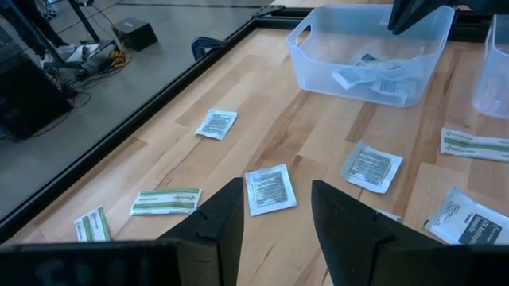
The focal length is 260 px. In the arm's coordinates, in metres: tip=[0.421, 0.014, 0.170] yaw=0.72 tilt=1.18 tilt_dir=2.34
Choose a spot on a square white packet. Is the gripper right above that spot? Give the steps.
Square white packet: at (271, 195)
Going straight down, the gripper lands: below the image
Gap right in the image ≈ -0.014 m
Gap up in the image ≈ 0.109 m
Image right, in the arm's axes = (cos(yaw), sin(yaw)) = (cos(0.72), sin(0.72)) = (0.752, 0.659)
Image up, in the arm's axes = (-sin(yaw), cos(yaw)) = (-0.659, 0.752)
Move = gap right × image right + gap up × image up = -0.014 × (0.752, 0.659) + 0.109 × (-0.659, 0.752) = (-0.082, 0.073) m
Goal = tip + move = (0.421, 0.014) + (-0.082, 0.073) = (0.339, 0.087) m
Length of the move = √((-0.082)² + 0.073²) = 0.110 m
Lined up (within 0.02 m)? 0.110 ≥ 0.02, so no
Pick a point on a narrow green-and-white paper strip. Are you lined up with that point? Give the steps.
Narrow green-and-white paper strip: at (176, 201)
Going straight down, the gripper lands: below the image
Gap right in the image ≈ -0.130 m
Gap up in the image ≈ 0.117 m
Image right, in the arm's axes = (cos(yaw), sin(yaw)) = (cos(0.72), sin(0.72)) = (0.752, 0.659)
Image up, in the arm's axes = (-sin(yaw), cos(yaw)) = (-0.659, 0.752)
Move = gap right × image right + gap up × image up = -0.130 × (0.752, 0.659) + 0.117 × (-0.659, 0.752) = (-0.175, 0.002) m
Goal = tip + move = (0.421, 0.014) + (-0.175, 0.002) = (0.246, 0.016) m
Length of the move = √((-0.175)² + 0.002²) = 0.175 m
Lined up (within 0.02 m)? 0.175 ≥ 0.02, so no
